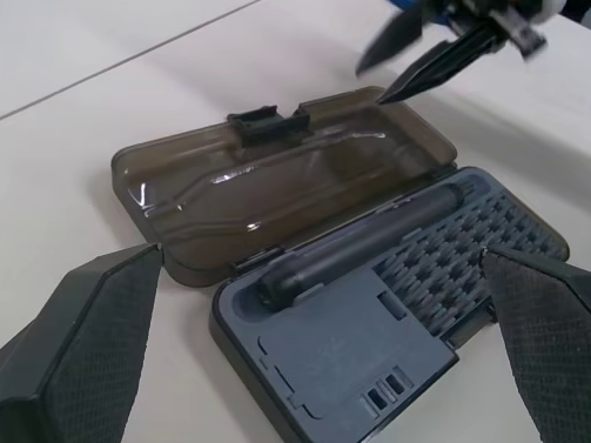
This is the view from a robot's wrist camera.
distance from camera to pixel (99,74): 0.28 meters.
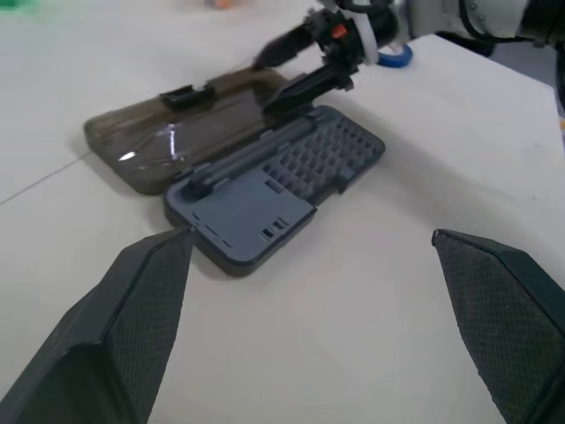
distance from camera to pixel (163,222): 0.24 meters.
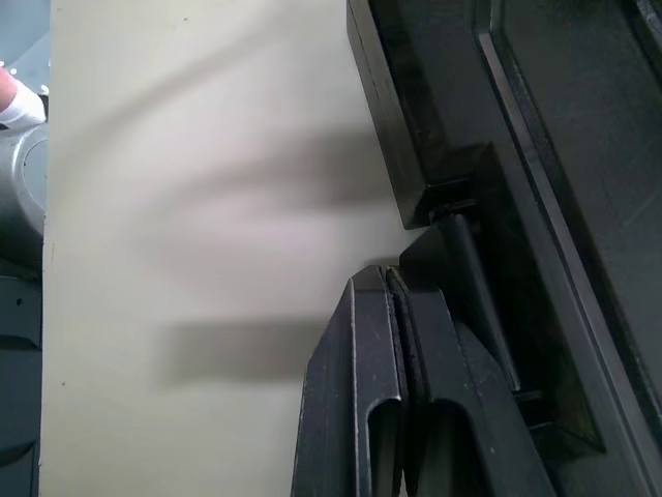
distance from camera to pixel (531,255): 0.07 meters.
